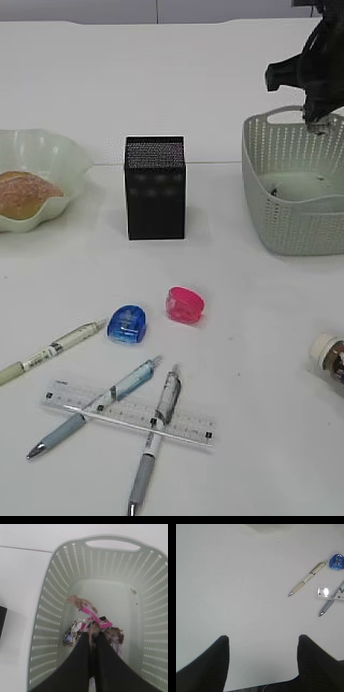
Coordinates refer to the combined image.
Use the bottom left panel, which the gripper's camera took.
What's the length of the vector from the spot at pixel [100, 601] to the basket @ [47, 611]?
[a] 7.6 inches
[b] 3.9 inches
[b]
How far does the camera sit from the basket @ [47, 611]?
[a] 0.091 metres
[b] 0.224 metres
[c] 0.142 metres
[b]
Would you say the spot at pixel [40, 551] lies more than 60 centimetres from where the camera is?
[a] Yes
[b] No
[b]
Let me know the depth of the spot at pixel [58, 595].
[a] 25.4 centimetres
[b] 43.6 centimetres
[a]
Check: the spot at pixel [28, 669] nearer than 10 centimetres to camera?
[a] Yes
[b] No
[b]
